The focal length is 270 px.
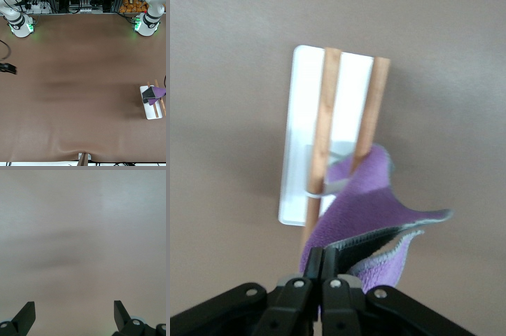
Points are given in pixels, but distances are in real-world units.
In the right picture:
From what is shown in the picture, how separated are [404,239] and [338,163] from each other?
18.8 centimetres

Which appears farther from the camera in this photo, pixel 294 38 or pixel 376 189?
pixel 294 38

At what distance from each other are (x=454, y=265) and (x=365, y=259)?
0.366m

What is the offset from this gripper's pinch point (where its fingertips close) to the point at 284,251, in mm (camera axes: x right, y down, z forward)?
(-75, 68, 262)

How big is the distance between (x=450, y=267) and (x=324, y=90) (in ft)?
1.329

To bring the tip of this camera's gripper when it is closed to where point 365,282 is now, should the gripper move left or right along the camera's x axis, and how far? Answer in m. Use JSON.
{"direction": "right", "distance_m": 0.025}

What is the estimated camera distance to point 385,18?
0.309m

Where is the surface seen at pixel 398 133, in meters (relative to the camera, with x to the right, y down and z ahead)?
(0.081, -0.045, 0.364)

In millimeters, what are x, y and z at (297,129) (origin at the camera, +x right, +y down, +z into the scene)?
(-52, -48, 347)

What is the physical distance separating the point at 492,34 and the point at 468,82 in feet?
0.191

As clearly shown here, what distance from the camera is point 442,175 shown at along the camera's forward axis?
1.292ft

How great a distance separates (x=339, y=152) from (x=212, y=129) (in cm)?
16.4

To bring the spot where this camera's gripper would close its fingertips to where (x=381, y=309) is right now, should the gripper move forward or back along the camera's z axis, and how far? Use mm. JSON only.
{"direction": "back", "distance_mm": 62}

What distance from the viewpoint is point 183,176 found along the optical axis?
0.364 m

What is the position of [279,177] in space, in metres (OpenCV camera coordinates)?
(-0.080, 0.013, 0.375)

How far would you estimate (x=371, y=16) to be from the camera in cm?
30.7

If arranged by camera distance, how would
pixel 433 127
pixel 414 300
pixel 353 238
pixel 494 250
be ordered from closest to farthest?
1. pixel 414 300
2. pixel 353 238
3. pixel 433 127
4. pixel 494 250

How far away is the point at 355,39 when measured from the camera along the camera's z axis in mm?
315

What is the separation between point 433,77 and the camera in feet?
1.110

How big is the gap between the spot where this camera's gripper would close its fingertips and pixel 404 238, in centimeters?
6.1

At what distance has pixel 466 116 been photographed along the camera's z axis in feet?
1.184

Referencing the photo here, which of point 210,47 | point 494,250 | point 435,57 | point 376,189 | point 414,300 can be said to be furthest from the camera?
point 494,250

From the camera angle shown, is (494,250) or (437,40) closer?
(437,40)

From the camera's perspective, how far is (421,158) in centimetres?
38.1

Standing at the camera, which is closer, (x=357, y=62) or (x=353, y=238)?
(x=353, y=238)

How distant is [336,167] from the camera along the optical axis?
349mm

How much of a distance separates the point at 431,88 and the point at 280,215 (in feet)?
0.883
